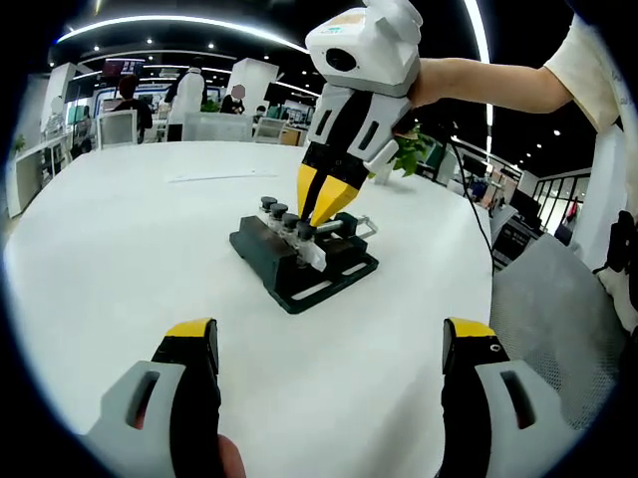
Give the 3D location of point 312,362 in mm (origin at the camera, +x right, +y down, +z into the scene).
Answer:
(-11, 102, 141)

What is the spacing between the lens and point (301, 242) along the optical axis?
0.642ft

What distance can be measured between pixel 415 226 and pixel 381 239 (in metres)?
0.172

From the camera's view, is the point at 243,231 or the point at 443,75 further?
the point at 243,231

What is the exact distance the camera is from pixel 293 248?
0.638ft

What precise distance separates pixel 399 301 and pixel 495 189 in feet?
16.541

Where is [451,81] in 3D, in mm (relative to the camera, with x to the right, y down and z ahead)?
(114, -138, 130)

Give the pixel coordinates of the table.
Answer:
[121, 250]

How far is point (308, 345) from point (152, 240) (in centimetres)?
23.1

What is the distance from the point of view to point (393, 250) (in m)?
0.350

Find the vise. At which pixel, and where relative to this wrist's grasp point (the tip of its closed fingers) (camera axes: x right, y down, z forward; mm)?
(304, 267), offset (-25, -24, 89)

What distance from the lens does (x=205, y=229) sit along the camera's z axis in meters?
0.263

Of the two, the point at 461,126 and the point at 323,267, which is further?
the point at 461,126

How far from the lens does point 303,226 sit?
0.601ft

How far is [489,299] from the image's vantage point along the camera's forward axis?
27.5 cm

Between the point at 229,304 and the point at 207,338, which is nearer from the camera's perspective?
the point at 207,338

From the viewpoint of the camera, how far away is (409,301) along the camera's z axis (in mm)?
237

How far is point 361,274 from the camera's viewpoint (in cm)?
25.5

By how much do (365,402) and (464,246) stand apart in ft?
1.630
